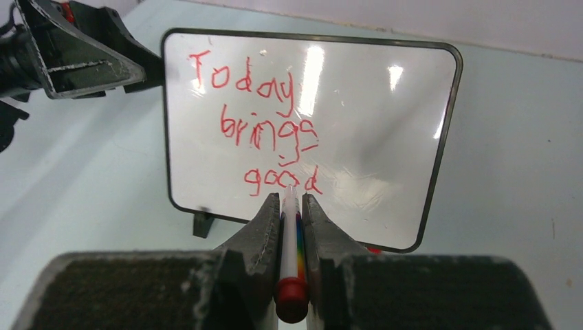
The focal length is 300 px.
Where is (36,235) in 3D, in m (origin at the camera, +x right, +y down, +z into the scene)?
(-0.344, 0.092, 0.391)

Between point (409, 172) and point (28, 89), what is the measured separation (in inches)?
16.25

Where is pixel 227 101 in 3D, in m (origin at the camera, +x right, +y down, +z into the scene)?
(-0.071, -0.069, 0.313)

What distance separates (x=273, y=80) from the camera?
0.295m

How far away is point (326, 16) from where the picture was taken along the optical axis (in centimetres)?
59.3

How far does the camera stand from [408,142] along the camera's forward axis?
0.920 ft

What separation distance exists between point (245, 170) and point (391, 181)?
0.157 metres

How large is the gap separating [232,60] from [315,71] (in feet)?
0.283

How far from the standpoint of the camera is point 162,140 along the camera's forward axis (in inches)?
18.14

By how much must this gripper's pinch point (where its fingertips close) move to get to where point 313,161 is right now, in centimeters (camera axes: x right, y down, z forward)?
(2.1, -2.3, 16.0)

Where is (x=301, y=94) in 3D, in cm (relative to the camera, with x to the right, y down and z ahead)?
(0.7, -7.1, 29.2)

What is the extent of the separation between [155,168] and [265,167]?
0.666 feet

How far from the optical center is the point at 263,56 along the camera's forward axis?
11.44 inches

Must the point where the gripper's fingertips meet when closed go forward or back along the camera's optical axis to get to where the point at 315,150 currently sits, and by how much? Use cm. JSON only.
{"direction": "forward", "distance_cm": 15.6}

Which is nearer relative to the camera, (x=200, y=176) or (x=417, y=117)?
(x=417, y=117)

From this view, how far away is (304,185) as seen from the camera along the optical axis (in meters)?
0.319

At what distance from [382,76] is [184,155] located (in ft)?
0.760

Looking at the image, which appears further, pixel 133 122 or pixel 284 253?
pixel 133 122

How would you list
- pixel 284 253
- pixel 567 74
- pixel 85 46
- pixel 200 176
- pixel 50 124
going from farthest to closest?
pixel 50 124, pixel 567 74, pixel 200 176, pixel 85 46, pixel 284 253

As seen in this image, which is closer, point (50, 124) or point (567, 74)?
point (567, 74)

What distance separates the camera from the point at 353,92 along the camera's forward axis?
28.0cm

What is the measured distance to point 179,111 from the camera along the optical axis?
0.329 metres

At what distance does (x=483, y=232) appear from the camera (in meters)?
0.336

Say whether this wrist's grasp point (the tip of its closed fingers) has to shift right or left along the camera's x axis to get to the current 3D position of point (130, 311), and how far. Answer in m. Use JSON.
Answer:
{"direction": "left", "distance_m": 0.017}

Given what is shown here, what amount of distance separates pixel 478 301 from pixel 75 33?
0.340 m

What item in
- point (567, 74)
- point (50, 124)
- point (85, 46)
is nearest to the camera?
point (85, 46)

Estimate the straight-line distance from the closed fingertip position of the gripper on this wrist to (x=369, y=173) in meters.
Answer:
0.167
